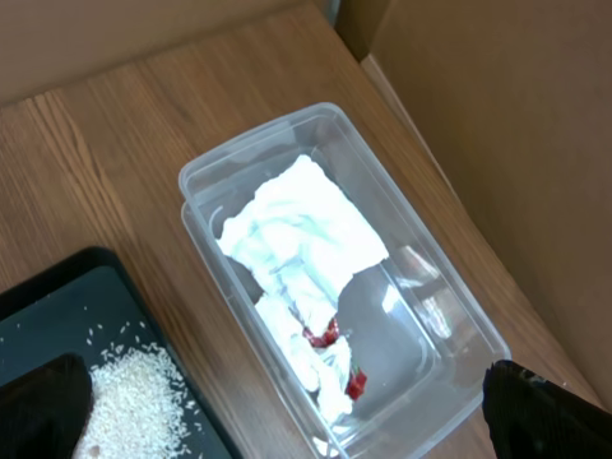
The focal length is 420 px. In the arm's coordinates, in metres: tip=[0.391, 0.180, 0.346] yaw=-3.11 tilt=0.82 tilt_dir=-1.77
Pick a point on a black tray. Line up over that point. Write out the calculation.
Black tray: at (31, 324)
Spot straight below the gripper: (206, 374)
Error right in the picture ~ -0.170 m
Error up in the picture ~ 0.044 m
Picture right, in the arm's axes = (cos(yaw), sin(yaw)) = (cos(-3.11), sin(-3.11)) = (-1.000, -0.032)
Picture up, in the arm's axes = (-sin(yaw), cos(yaw)) = (0.032, -1.000)
Move = error right * picture right + error up * picture up = -0.170 * (-1.000, -0.032) + 0.044 * (0.032, -1.000) = (0.171, -0.039) m
New position = tip + move = (0.391, 0.180) + (0.171, -0.039) = (0.562, 0.141) m
Distance to move = sqrt(0.171**2 + (-0.039)**2) = 0.175 m
Lined up to begin with (within 0.02 m)? 0.175 >= 0.02, so no
